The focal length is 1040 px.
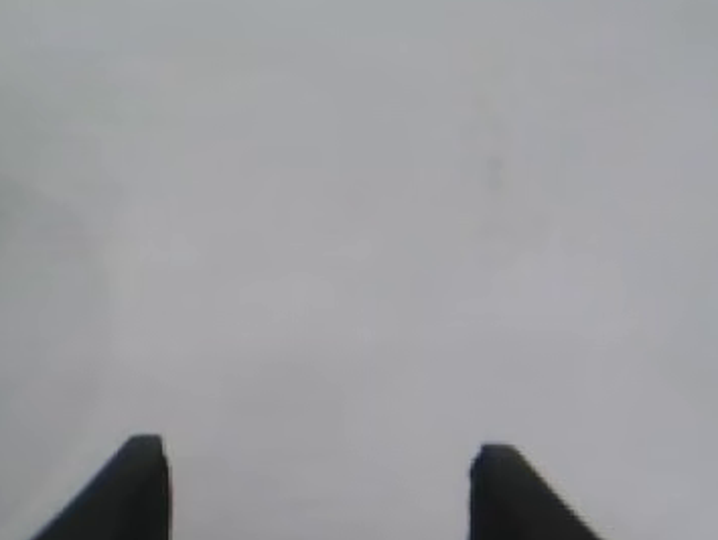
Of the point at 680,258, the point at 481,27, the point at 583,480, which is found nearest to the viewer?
the point at 583,480

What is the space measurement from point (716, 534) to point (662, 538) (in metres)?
0.016

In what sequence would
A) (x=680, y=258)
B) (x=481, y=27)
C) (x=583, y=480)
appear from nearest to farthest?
(x=583, y=480) < (x=680, y=258) < (x=481, y=27)

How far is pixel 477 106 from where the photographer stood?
445mm

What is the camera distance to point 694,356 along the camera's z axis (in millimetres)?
362

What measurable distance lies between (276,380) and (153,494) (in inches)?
10.09

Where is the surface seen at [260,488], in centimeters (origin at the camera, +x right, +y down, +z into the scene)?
(-3.2, 7.0, 33.7)

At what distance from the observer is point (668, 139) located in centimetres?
42.8

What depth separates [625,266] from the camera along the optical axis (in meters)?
0.388

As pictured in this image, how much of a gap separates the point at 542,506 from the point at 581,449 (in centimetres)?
24.4

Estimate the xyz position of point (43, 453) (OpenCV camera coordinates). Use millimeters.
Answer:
(-106, 61, 348)

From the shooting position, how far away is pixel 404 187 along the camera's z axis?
16.43 inches

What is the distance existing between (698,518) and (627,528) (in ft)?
0.073

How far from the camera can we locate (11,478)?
34.3 cm

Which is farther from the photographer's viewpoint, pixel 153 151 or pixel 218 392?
pixel 153 151

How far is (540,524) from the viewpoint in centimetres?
10.2

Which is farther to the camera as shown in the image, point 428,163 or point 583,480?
point 428,163

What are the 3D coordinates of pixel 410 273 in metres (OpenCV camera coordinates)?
(0.019, 0.001, 0.390)

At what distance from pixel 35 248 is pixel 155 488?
12.52 inches

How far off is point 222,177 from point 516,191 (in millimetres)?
119

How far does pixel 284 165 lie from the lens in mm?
428

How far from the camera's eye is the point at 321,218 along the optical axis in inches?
16.11

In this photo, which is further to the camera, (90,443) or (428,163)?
(428,163)
